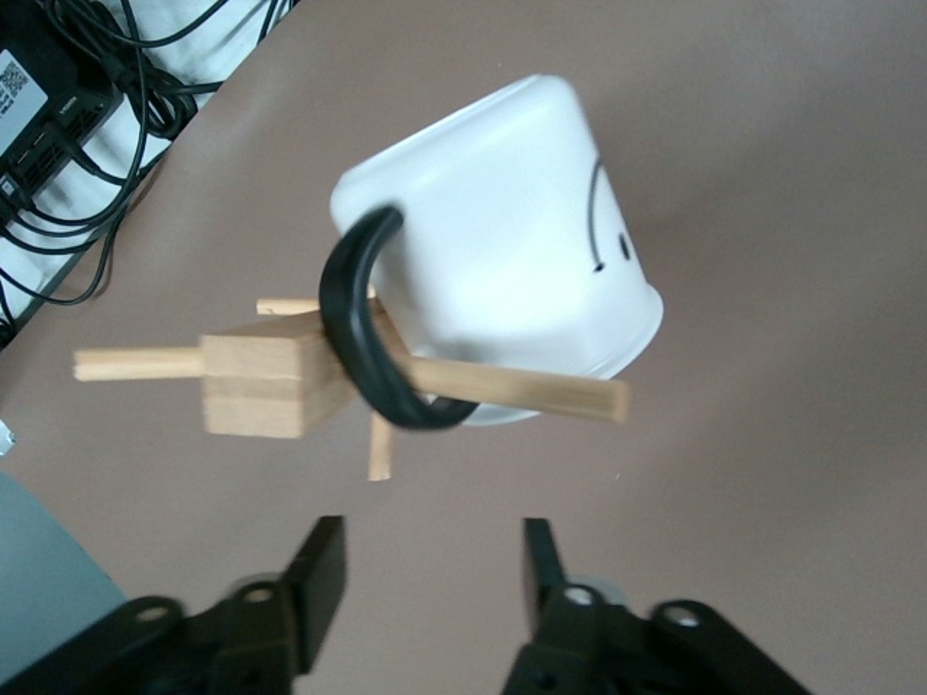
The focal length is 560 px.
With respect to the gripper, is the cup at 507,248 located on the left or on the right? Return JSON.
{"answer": "right"}
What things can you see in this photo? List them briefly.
White mug, wooden stand with pegs, gripper jaws, black cables, black electronic box
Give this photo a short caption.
Mug hanging on a wooden peg
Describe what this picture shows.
A white mug with a black handle and a simple drawn face hangs on a wooden peg above a brownish surface, with black gripper jaws at the bottom and cables in the top left corner.
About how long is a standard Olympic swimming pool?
An Olympic swimming pool is 50 metres long.
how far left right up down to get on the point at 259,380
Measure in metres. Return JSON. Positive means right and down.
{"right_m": -0.039, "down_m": -0.058}
